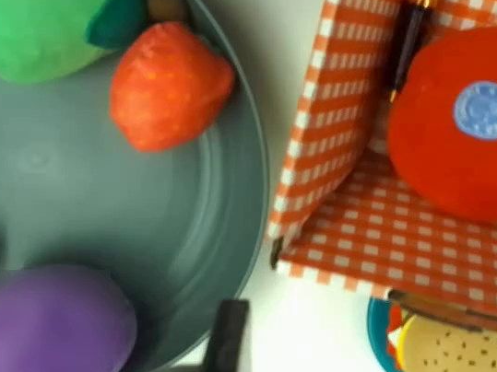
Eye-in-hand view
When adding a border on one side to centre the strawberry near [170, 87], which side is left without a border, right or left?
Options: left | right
right

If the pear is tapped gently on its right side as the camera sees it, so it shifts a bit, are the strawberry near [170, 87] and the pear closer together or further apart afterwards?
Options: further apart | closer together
further apart

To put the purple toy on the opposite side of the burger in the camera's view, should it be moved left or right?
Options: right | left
right

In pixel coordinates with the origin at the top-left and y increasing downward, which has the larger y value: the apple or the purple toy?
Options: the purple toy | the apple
the purple toy

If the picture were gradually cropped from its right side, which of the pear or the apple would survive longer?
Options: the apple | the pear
the pear

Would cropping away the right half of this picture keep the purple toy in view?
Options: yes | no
yes

